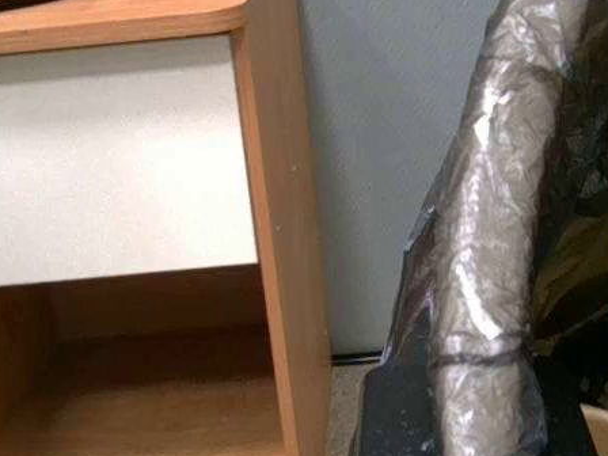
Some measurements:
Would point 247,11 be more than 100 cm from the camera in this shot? no
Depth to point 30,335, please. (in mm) around 867 mm
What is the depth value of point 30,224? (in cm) around 55.9 cm
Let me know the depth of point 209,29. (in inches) around 19.4 in
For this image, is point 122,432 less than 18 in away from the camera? no
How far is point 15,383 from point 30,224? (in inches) around 13.0 in
